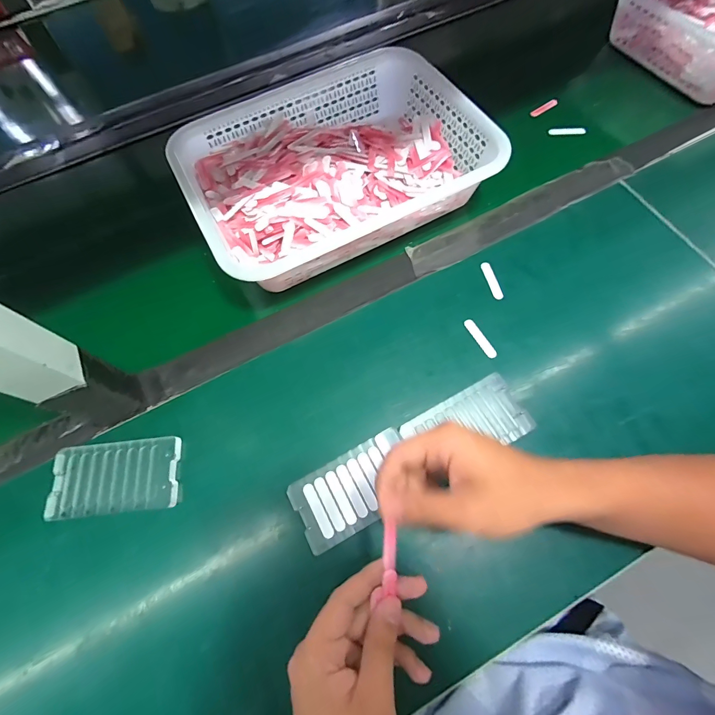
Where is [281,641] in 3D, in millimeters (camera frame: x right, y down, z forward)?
(-64, 237, 307)

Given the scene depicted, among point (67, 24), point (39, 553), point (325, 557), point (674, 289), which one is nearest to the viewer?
point (325, 557)

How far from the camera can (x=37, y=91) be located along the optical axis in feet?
4.011

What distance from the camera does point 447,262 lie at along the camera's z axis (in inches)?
17.63

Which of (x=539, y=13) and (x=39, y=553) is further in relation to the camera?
(x=539, y=13)

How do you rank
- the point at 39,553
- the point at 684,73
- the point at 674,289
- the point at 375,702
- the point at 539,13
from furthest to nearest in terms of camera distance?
the point at 539,13 → the point at 684,73 → the point at 674,289 → the point at 39,553 → the point at 375,702

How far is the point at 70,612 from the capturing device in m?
0.332

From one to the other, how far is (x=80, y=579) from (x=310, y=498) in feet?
0.771

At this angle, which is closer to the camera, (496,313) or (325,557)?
(325,557)

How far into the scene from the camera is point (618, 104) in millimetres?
605

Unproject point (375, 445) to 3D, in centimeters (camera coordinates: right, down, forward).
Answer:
(1.8, 8.7, 36.1)

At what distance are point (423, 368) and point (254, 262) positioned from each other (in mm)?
223

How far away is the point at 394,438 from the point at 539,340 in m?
0.201

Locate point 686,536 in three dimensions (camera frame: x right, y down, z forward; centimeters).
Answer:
(23.5, 12.7, 26.2)

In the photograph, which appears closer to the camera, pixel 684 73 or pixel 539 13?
pixel 684 73

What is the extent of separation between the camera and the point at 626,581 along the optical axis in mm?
448

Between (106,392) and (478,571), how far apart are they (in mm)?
378

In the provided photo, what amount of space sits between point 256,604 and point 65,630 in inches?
6.89

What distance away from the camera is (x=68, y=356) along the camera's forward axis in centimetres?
30.1

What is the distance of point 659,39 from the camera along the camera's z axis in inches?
20.91

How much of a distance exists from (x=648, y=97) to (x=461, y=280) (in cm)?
48.9

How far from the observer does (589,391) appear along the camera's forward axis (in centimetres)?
38.7

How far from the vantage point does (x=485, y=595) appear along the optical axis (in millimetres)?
329
